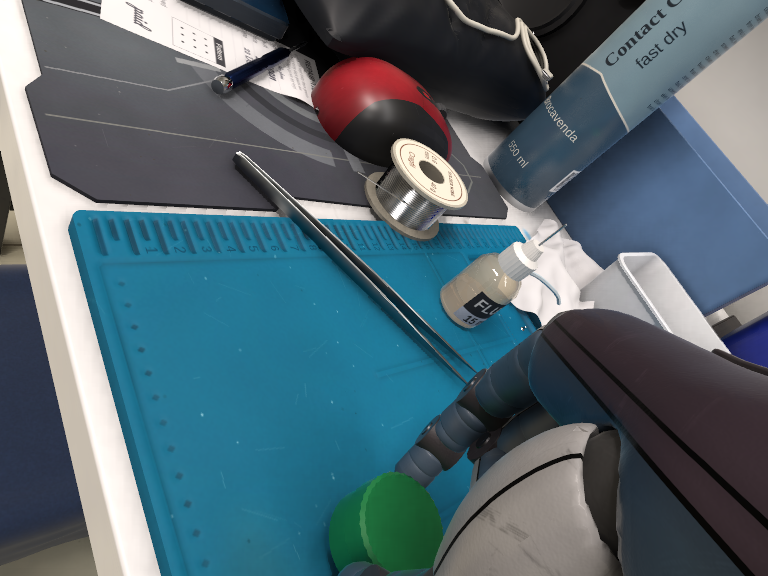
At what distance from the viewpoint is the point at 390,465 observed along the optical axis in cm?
18.7

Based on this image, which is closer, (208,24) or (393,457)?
(393,457)

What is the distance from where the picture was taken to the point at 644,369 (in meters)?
0.08

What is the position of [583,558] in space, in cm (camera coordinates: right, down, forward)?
(2.6, 3.6, 6.7)

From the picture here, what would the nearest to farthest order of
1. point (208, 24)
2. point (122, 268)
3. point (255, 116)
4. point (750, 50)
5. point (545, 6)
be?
point (122, 268), point (255, 116), point (208, 24), point (545, 6), point (750, 50)

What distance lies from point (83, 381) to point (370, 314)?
11.5cm

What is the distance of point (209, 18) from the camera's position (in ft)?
0.93

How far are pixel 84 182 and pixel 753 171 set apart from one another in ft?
2.27

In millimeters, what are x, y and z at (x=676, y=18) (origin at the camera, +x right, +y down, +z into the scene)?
(174, -161, 302)

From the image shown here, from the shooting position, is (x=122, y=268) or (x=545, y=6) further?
(x=545, y=6)

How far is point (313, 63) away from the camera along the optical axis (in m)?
0.33

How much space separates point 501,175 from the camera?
39.0 centimetres

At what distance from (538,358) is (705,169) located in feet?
1.12

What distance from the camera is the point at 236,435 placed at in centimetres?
15.8

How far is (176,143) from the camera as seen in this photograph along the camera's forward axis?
0.21 metres

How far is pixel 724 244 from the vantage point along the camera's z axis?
1.172 ft

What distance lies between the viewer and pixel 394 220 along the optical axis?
27.4 centimetres

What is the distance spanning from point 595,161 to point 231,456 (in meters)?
0.38

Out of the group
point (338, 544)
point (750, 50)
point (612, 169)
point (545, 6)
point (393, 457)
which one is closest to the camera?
point (338, 544)

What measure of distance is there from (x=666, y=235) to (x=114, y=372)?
14.98 inches

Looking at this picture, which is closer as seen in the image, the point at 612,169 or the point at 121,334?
the point at 121,334

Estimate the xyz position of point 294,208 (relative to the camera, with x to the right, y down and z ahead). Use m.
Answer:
(-0.040, -0.035, 0.224)

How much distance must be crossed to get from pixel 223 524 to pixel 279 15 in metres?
0.28
